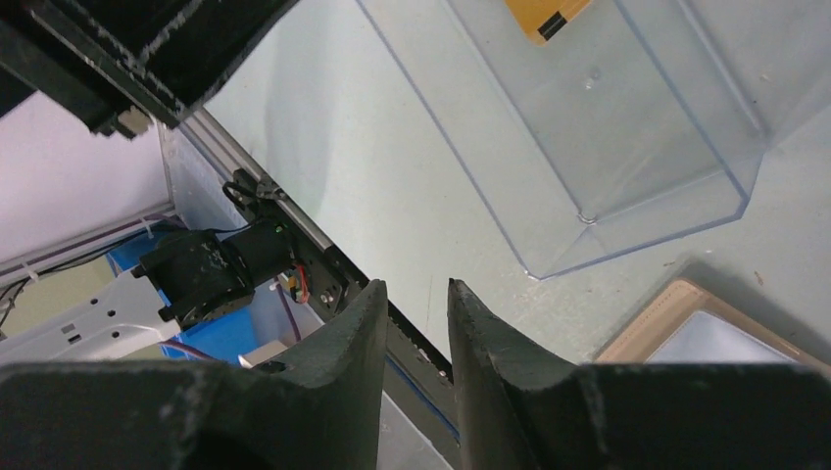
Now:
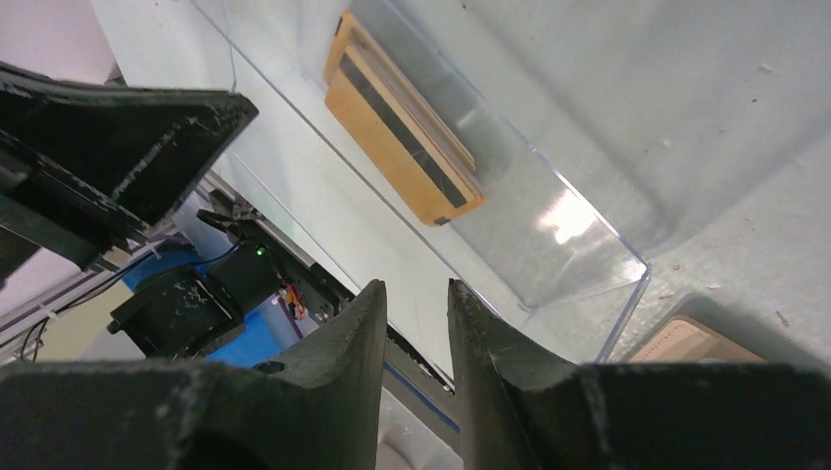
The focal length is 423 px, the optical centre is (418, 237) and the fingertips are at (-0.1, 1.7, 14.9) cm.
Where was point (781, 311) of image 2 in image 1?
[758, 271]
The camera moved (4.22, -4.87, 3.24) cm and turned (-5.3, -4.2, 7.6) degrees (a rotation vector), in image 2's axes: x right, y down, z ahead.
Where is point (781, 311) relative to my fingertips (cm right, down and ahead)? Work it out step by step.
Match in image 1: (758, 271)
Lens distortion: small
With the camera's turn undone = (758, 271) rotated by (5.3, 4.2, -7.6) degrees = (812, 182)
Parallax in y = 182 - 311 = -129 px
Pixels from centre = 182 - 237 = -55 px
Depth = (focal length * move down - pixels from centre * move ahead) / parallax = (423 * (-4.87) - (-55) * 3.24) / (-129) = (-2060.01 - (-178.2)) / (-129) = -1881.81 / (-129) = 14.6 cm
Right of the camera: about 12.7 cm
Down from the camera: about 2.6 cm
From the fingertips = (right, down, depth) - fingertips = (12.7, 2.6, 14.6) - (-0.1, 1.7, 14.9) = (12.8, 0.9, -0.3) cm
Would the fingertips close on that exact spot? no
